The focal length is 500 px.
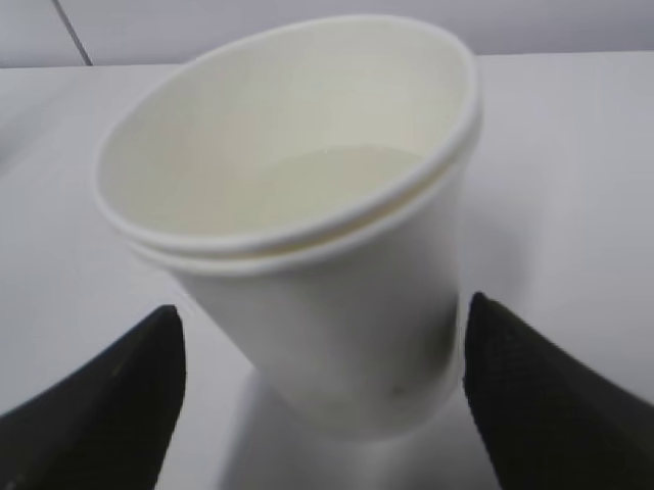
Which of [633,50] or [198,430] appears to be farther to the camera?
[633,50]

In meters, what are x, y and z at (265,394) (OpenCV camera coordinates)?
(-0.020, 0.051, 0.154)

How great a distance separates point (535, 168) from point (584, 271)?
54 mm

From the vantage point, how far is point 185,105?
4.64 inches

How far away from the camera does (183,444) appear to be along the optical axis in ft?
0.486

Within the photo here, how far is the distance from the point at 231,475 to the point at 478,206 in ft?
0.409

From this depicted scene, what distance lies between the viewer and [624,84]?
0.226m

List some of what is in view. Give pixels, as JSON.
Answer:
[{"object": "cup", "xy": [308, 204]}]

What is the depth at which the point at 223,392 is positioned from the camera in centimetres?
15.8

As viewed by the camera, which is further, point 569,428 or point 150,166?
point 150,166

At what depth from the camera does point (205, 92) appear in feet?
0.396

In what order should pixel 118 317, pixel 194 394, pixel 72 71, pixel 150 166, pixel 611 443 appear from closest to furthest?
pixel 611 443 < pixel 150 166 < pixel 194 394 < pixel 118 317 < pixel 72 71

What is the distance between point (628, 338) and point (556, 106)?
0.122 m

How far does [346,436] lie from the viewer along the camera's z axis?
0.138 m

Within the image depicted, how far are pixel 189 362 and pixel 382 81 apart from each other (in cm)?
11.1

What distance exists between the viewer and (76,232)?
0.243 m

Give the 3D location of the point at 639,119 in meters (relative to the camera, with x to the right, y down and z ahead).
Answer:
(0.126, -0.043, 0.205)

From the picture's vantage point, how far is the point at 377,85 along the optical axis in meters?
0.126
